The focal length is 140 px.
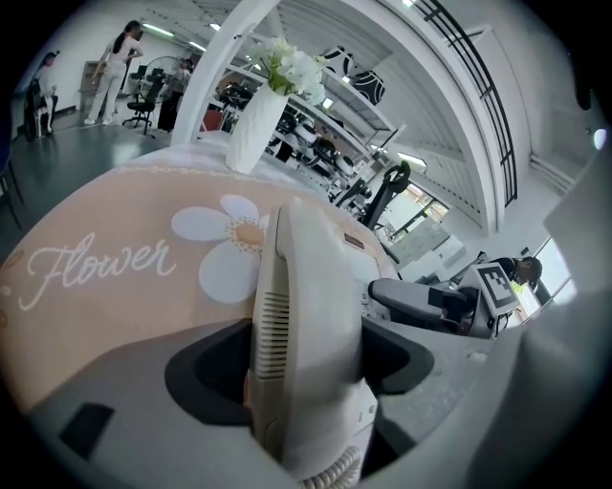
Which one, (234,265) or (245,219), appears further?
(245,219)

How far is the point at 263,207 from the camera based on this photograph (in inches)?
9.57

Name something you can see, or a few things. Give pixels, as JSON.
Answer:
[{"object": "handset", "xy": [307, 315]}]

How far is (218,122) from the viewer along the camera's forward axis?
4.652 feet

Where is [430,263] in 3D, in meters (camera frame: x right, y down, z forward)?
(2.571, 0.363, 2.361)

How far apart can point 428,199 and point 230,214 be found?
510.0 cm

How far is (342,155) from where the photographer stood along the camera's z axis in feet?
5.087

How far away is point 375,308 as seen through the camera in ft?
0.445

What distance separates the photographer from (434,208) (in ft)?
10.525

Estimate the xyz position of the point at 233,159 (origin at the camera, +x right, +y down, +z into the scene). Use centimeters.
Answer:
(-14.1, -17.4, 24.7)

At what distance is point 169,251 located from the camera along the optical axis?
4.21 inches

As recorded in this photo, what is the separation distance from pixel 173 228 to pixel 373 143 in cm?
615.8

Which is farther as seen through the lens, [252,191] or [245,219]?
[252,191]

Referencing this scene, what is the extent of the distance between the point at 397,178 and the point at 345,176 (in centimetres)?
97.4

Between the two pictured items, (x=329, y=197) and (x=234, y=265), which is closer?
(x=234, y=265)

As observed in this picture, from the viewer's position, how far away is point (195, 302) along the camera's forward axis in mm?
97

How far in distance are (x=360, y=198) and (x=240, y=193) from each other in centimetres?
446.1

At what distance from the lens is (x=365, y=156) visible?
137.5 cm
